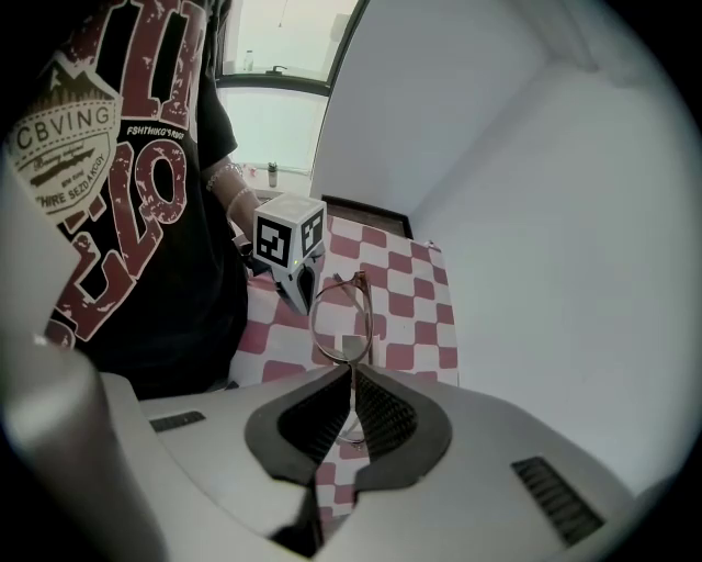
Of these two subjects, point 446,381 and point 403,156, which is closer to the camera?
point 446,381

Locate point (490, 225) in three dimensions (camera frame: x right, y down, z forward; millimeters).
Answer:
(840, -342, 809)

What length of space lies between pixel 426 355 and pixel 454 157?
141.1 cm

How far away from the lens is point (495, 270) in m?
0.787

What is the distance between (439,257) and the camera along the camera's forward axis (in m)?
0.585

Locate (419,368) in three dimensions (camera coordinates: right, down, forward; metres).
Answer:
(0.177, 0.231, 0.394)

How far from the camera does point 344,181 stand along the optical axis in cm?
126.2

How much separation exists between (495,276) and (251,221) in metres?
1.127

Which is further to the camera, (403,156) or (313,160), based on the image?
(313,160)

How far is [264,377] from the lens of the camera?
0.278 metres

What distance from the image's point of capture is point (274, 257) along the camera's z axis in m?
0.191

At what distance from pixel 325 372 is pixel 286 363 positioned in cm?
26.2

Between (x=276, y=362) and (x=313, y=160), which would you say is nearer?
(x=276, y=362)

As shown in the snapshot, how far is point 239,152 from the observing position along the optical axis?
1.160 metres

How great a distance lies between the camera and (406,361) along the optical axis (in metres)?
0.389

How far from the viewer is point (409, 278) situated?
49.2cm

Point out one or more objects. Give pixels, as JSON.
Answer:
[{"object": "glasses", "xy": [342, 319]}]

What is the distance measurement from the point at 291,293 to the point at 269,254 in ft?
0.258
